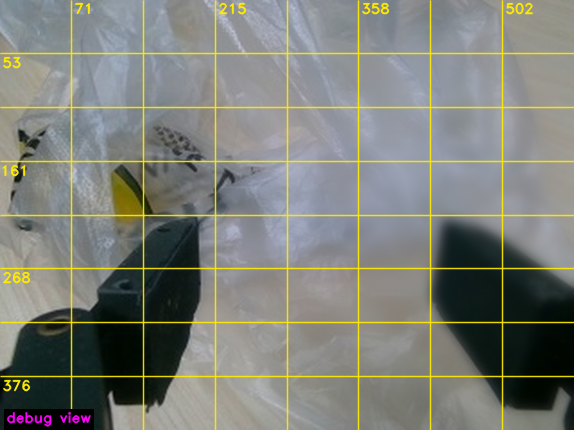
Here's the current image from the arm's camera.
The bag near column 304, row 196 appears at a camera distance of 0.18 m.
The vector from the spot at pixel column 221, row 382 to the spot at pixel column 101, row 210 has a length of 0.09 m.
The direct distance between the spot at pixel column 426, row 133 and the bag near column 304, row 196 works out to 0.06 m.
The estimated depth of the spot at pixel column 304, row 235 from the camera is 0.18 m.
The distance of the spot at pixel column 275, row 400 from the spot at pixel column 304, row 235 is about 0.07 m.
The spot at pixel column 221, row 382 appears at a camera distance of 0.17 m.
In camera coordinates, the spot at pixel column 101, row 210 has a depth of 0.15 m.
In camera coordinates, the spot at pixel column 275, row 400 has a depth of 0.16 m.
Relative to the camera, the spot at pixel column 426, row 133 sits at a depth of 0.17 m.
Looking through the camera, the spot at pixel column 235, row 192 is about 0.18 m away.
